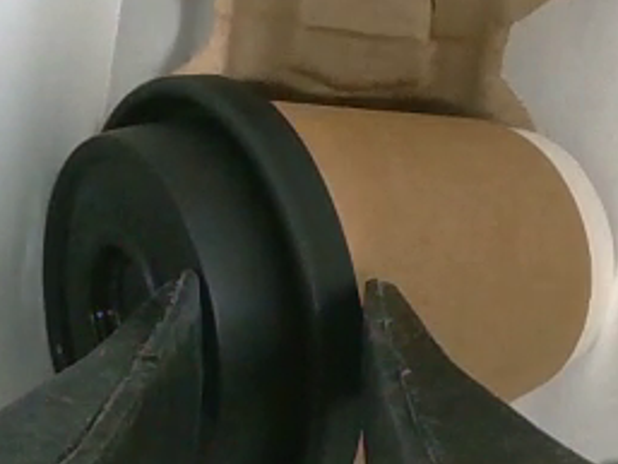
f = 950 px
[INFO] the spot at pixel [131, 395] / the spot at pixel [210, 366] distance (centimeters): 4
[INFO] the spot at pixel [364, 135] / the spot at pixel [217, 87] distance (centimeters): 3
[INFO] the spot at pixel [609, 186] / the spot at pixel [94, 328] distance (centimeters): 11
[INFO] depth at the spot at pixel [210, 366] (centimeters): 13
